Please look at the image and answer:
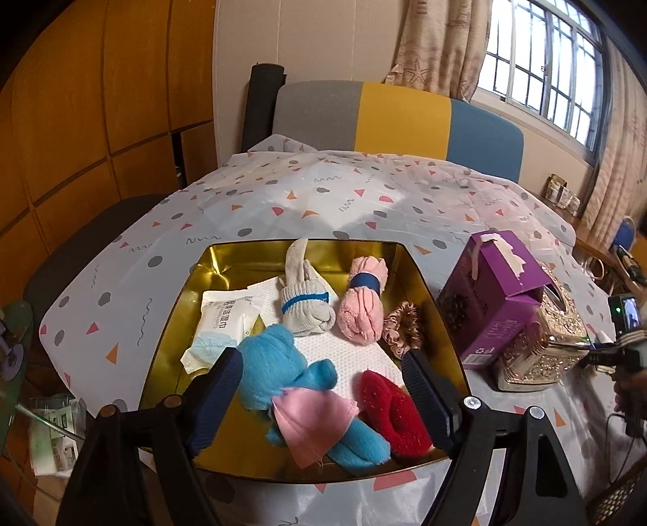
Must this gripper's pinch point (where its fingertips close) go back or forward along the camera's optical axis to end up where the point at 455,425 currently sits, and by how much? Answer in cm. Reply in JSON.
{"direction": "back", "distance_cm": 6.7}

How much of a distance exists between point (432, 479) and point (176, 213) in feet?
2.194

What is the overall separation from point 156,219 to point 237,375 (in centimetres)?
56.5

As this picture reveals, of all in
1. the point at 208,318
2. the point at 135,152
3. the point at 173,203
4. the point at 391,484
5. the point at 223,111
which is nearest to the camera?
the point at 391,484

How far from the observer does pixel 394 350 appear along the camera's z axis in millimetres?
242

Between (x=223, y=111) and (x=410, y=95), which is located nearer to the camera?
(x=410, y=95)

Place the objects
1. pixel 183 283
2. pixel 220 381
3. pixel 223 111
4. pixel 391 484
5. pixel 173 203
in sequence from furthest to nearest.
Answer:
pixel 223 111 > pixel 173 203 > pixel 183 283 > pixel 391 484 > pixel 220 381

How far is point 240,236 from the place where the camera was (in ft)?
1.392

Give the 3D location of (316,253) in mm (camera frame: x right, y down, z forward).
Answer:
(-6, -40, 341)

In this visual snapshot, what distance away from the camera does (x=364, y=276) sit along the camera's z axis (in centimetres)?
28.5

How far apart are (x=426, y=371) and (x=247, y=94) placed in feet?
4.919

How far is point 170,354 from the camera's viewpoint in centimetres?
20.7

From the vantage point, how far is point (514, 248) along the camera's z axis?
0.651 ft

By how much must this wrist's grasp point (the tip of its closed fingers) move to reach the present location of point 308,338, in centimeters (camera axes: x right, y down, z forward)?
(-1.3, 2.4, 12.8)

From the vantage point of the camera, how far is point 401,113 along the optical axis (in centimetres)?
78.0

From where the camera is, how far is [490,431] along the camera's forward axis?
0.053 metres

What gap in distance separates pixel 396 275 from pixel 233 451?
0.299m

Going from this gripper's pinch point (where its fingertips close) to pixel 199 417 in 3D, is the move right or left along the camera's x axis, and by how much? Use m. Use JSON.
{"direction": "left", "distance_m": 0.040}

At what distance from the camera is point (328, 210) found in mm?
475

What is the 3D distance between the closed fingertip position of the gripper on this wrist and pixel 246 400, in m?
0.096

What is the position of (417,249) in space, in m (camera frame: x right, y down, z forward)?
(0.173, -0.059, 0.420)

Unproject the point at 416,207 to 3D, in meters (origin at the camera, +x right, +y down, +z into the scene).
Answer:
(0.241, -0.192, 0.578)

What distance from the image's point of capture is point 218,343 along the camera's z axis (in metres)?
0.218

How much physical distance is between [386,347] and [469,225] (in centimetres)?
47.3

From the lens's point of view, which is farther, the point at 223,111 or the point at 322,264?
the point at 223,111

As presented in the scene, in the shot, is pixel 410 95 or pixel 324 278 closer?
pixel 324 278

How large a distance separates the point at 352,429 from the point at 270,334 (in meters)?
0.095
